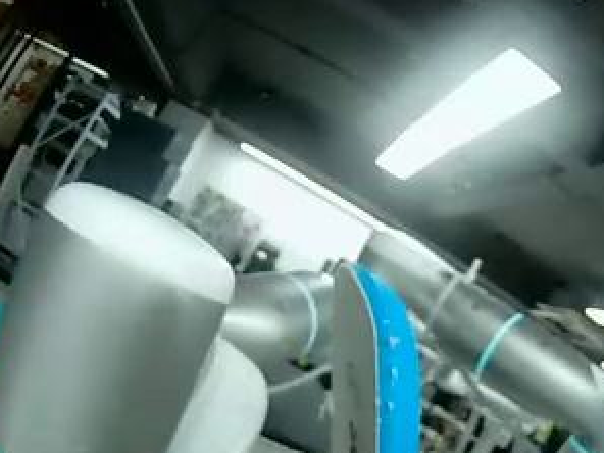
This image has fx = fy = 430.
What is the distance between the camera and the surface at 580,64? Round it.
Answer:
~2.1 metres.
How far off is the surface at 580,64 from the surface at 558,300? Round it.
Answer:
~3.5 metres.
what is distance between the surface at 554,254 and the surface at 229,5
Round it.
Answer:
~4.1 metres.
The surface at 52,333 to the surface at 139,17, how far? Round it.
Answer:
~5.1 metres.
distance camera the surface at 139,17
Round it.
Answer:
~4.2 metres.
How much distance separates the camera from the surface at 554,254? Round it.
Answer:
~4.1 metres.
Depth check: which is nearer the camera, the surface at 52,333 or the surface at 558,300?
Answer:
The surface at 52,333.
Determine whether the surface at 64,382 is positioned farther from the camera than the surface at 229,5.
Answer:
No.
